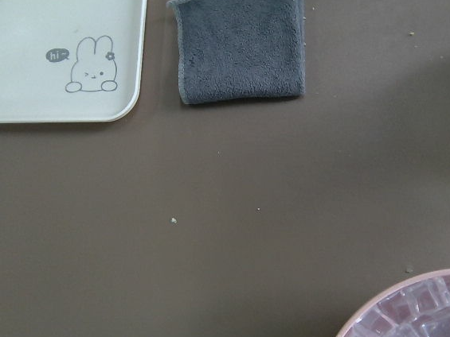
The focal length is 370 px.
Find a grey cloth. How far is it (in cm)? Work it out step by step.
Position in the image: (241, 38)
Edge pixels: (179, 47), (303, 45)
Apparent size = √((303 − 179)² + (47 − 45)²) = 124 px
Real size ≈ 12.5 cm
Distance from the camera = focal length × real size ÷ apparent size = 370 × 12.5 ÷ 124 = 37.3 cm
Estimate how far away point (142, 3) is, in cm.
39.4
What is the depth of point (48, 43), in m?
0.41
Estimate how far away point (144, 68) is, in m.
0.39
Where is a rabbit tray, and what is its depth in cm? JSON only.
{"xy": [73, 46], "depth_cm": 40.3}
